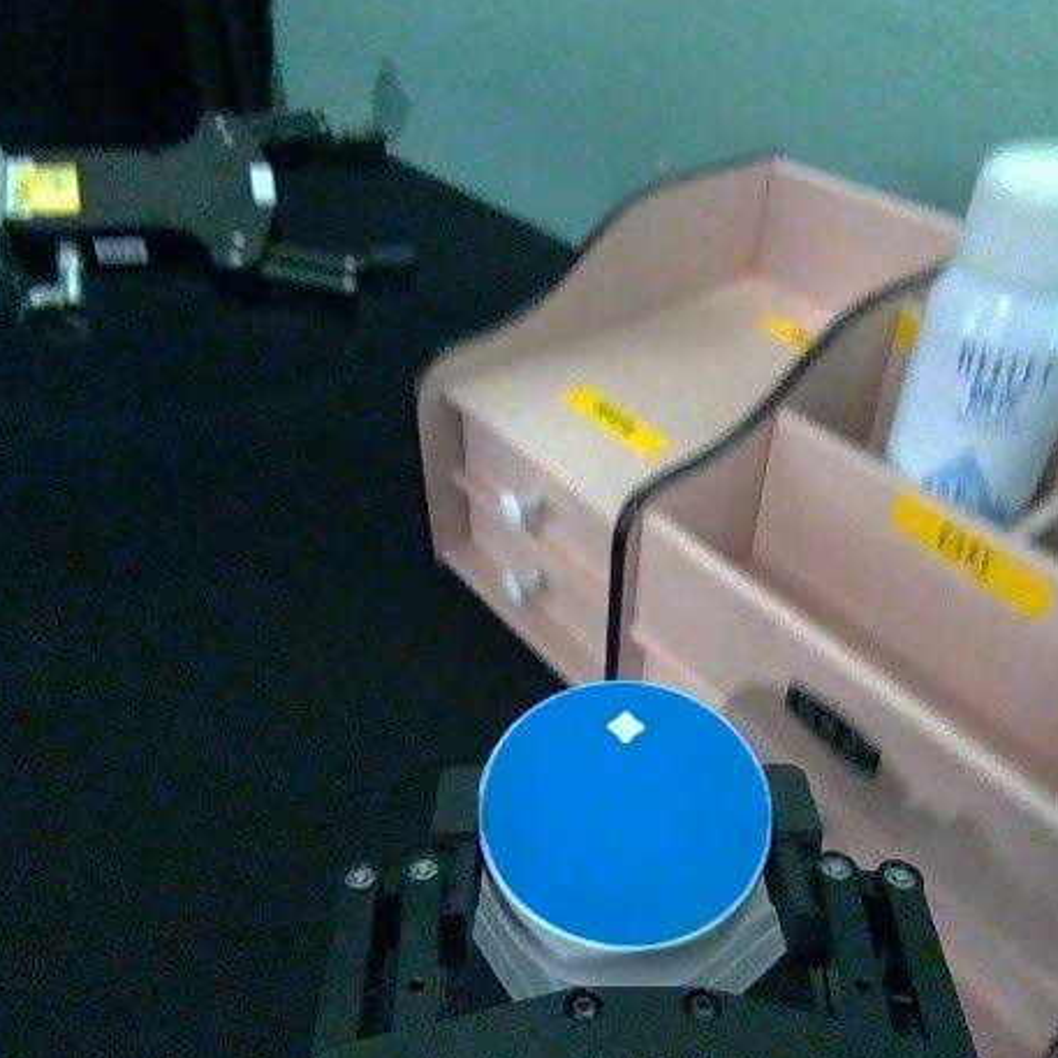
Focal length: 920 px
<question>will need to grip the lid at <674, 860>, how wide is it</question>
<answer>4.5cm.</answer>
<question>Could you figure out which of the lid at <674, 860> and the white bottle at <1005, 341> is farther away?</question>
<answer>The white bottle.</answer>
